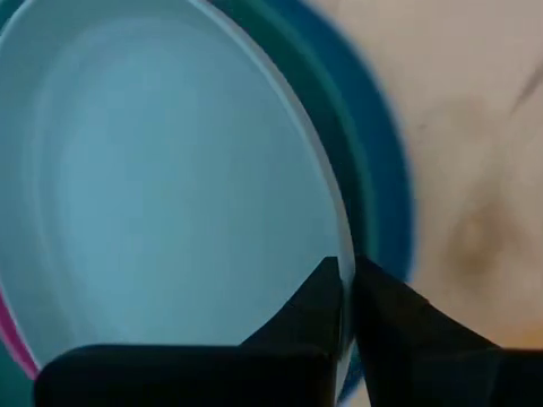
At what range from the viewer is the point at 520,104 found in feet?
0.52

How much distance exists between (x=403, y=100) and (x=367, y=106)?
0.085 feet

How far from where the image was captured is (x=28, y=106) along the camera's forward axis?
0.18 meters

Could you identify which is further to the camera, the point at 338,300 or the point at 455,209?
the point at 455,209

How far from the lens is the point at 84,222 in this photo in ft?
0.60

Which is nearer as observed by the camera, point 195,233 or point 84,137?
point 195,233

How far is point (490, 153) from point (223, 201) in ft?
0.41

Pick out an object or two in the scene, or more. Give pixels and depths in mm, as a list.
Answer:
- grey-blue plate (147, 193): 160 mm

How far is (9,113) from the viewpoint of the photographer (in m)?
0.18

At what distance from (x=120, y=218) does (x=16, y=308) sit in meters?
0.08

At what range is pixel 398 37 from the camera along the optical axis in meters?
0.17

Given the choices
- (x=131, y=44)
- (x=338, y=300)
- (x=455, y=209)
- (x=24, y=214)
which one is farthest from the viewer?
(x=24, y=214)

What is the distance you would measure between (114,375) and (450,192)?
0.559 feet

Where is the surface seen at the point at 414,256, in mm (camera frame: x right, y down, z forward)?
(72, 26, 177)

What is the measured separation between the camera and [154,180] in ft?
0.52

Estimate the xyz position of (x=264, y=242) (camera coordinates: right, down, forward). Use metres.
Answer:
(-0.002, 0.014, 0.134)

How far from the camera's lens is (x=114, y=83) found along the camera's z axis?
0.511ft

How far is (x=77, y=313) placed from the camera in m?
0.19
